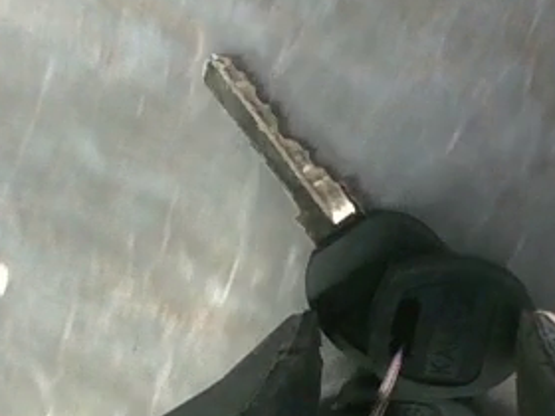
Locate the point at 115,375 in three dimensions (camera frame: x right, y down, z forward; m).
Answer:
(-0.030, 0.032, 0.170)

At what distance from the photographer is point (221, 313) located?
162 mm

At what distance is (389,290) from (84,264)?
5.7cm

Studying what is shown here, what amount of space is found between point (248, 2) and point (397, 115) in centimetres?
3.0

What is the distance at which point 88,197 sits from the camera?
15.8 cm

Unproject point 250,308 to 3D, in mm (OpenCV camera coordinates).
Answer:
(-4, 19, 161)

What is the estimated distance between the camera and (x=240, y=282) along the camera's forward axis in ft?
0.523

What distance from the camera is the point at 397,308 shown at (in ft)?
0.465

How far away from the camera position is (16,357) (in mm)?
172

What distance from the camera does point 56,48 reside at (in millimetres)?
149

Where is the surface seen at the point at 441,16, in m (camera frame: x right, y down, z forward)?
(0.027, -0.031, 0.137)

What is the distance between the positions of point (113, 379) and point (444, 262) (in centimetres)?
7.0

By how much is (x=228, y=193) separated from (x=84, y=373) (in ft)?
0.157

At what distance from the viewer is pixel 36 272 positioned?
16.5 centimetres

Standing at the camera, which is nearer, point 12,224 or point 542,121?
point 542,121

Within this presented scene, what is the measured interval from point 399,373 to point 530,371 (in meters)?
0.032

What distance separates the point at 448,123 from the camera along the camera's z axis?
5.62 inches

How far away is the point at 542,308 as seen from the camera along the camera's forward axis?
15.2 cm

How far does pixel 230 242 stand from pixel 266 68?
3.2 centimetres
